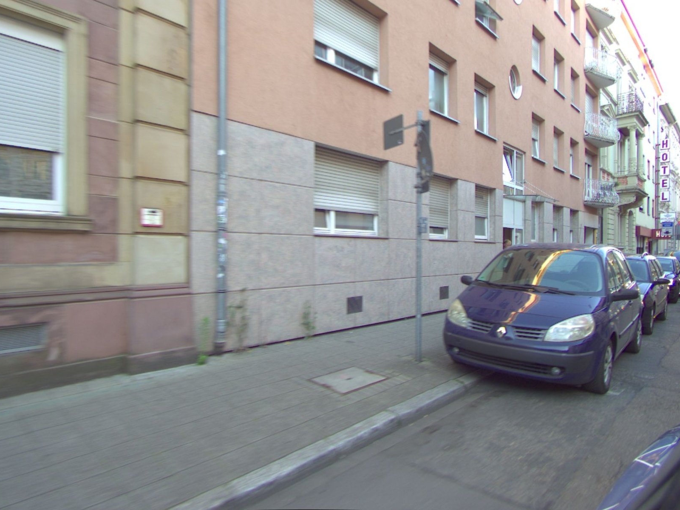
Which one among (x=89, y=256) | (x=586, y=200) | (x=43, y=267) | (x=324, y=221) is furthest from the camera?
(x=586, y=200)

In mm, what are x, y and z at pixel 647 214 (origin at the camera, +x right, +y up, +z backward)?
(21527, 2721, -31273)

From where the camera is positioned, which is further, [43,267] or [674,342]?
[674,342]

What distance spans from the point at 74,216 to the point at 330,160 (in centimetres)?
419

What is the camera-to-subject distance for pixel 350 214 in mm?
7806

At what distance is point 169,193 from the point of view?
4818 mm

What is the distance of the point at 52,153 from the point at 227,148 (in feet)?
6.57

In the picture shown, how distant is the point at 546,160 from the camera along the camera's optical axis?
14.9 metres

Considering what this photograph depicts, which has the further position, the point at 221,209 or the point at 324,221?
the point at 324,221

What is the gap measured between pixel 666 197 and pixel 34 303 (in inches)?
1710

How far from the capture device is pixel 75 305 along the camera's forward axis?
13.5 feet

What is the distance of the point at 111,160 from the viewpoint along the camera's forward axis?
14.6 ft

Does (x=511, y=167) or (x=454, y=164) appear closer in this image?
(x=454, y=164)

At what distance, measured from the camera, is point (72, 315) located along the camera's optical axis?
4.10 m

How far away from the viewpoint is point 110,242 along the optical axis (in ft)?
14.7

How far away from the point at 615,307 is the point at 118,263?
5454 mm

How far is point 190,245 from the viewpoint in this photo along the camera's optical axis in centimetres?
514

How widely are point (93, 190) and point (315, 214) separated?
3.61 meters

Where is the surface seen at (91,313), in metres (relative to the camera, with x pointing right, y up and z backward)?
(-2.58, -0.59, -4.22)

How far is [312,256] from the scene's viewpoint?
21.8ft

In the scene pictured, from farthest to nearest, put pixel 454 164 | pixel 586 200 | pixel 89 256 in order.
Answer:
pixel 586 200 → pixel 454 164 → pixel 89 256

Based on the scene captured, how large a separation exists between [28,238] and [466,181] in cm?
914

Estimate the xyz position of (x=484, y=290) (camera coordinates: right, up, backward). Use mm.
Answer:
(1777, -420, -5380)
